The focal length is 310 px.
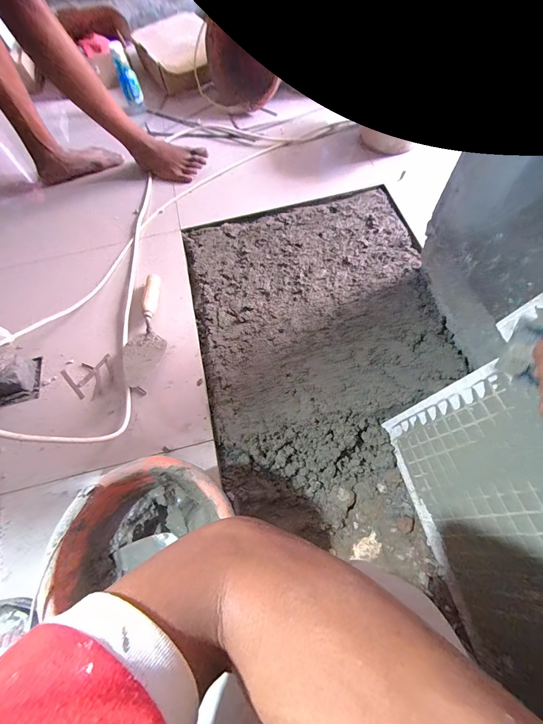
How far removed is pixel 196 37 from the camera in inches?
35.91

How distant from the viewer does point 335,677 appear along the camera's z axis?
144 millimetres

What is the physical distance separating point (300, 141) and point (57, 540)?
1.054m

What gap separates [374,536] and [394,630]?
0.467m

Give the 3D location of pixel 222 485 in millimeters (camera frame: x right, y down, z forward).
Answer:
(-94, 235, 584)

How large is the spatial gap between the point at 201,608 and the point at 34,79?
162.6cm

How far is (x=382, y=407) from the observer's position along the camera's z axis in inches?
24.55

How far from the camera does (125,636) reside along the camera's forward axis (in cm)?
14.8

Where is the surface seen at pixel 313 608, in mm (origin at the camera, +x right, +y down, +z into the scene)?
(22, 130, 162)

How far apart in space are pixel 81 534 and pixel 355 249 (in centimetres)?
79.8

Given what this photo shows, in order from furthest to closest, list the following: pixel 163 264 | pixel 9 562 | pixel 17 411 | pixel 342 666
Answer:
pixel 163 264, pixel 17 411, pixel 9 562, pixel 342 666

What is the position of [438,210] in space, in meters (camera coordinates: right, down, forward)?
(0.328, -0.297, 0.603)

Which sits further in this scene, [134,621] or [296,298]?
[296,298]

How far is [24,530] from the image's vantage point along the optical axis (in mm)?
555

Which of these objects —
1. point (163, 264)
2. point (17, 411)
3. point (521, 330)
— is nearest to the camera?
point (521, 330)

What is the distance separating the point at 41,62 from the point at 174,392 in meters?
0.745

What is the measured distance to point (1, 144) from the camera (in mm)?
1128

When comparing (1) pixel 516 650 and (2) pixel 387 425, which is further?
(2) pixel 387 425

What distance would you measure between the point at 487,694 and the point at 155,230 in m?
0.957

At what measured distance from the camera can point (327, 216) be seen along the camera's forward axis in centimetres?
83.0

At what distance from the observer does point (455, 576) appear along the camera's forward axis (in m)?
0.491

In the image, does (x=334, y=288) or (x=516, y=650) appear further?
(x=334, y=288)

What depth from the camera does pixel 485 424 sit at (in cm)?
43.8
